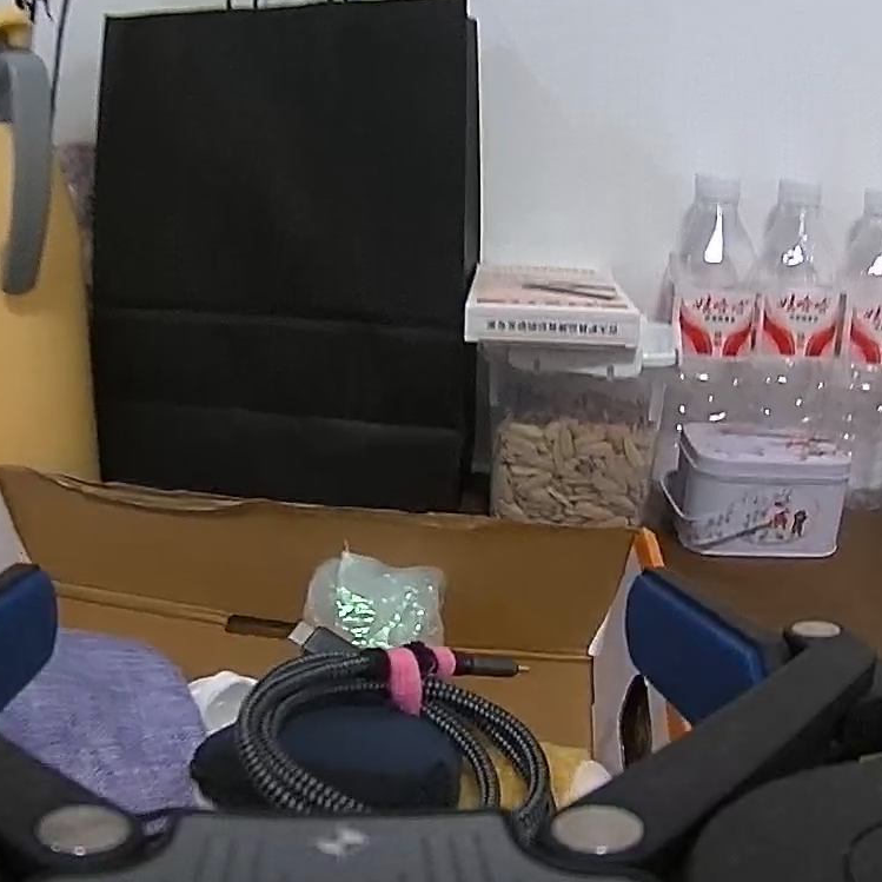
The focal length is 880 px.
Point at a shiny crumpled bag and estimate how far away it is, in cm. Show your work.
Position in the image: (377, 598)
Endpoints: (306, 594), (442, 606)
Span in pixels = √((442 - 306)² + (606 - 594)²) = 137 px
Physical span ≈ 5.7 cm
Distance from the camera = focal length × physical span / span in pixels = 880 × 5.7 / 137 = 36.6 cm
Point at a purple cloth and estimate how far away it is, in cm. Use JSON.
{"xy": [106, 716], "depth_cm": 30.3}
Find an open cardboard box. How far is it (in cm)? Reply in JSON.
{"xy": [154, 528], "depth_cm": 42.0}
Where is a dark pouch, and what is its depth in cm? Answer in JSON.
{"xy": [330, 764], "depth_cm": 20.9}
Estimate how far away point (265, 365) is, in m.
0.563
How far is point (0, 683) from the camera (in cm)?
10.7
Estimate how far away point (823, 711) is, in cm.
7.0
